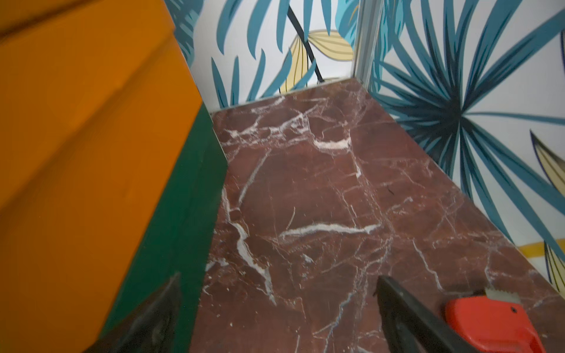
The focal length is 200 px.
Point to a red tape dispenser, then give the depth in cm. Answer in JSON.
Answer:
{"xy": [489, 320], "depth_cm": 17.1}

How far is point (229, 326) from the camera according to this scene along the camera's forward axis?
0.699ft

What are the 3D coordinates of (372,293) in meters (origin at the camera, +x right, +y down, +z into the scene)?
(0.102, 0.119, 0.212)

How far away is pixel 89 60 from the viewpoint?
120 millimetres

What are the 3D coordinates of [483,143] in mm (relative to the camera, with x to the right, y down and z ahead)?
(280, -39, 270)

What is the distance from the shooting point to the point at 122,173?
142 millimetres

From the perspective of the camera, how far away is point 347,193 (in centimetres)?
29.0

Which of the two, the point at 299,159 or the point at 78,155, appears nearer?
the point at 78,155

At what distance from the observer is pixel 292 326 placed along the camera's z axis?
0.673 feet

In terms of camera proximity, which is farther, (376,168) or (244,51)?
(244,51)

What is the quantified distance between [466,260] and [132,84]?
0.361 m

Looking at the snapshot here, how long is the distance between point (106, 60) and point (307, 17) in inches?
16.44

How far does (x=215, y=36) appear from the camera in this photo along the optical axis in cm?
41.3

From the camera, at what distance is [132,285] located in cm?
14.5

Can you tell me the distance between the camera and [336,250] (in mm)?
244

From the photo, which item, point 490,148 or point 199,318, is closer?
point 199,318

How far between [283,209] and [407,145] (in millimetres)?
230

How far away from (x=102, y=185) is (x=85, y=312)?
0.223 ft
